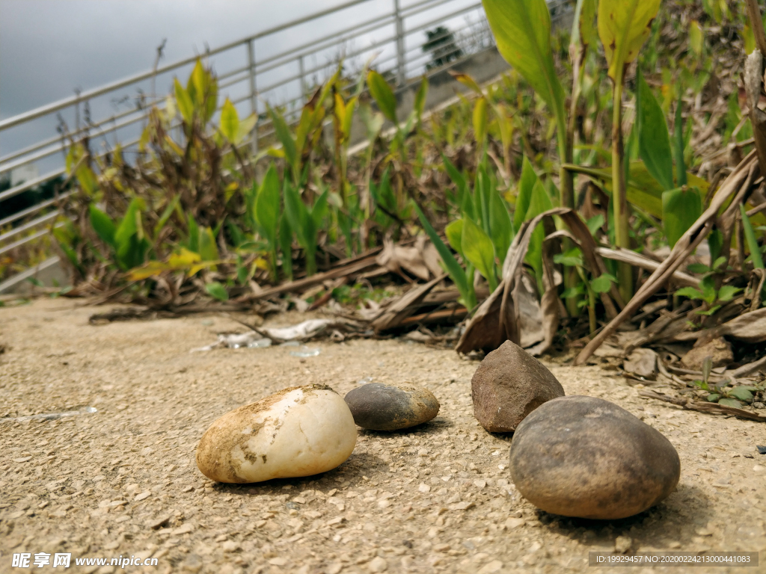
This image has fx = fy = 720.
[INFO] the small gray-green pebble at (391, 406) range from camera: 36.9 cm.
[INFO] depth of the plant stalk at (619, 188): 47.2 cm.
[INFO] the brown rock at (592, 460) depth: 27.4 cm.
